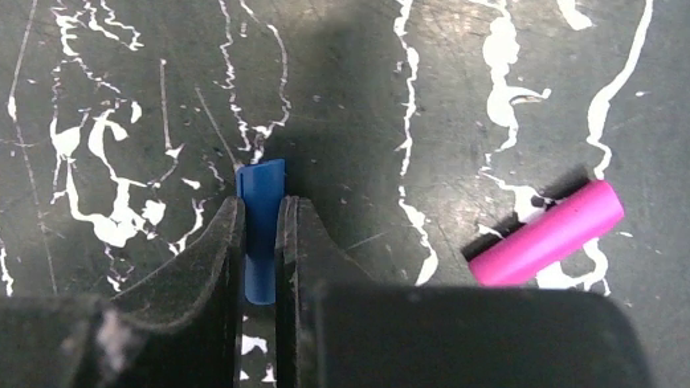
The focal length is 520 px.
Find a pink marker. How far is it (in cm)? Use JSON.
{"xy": [591, 212], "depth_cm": 13.2}
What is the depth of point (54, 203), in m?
0.162
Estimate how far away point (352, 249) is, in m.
0.153
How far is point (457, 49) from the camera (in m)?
0.139
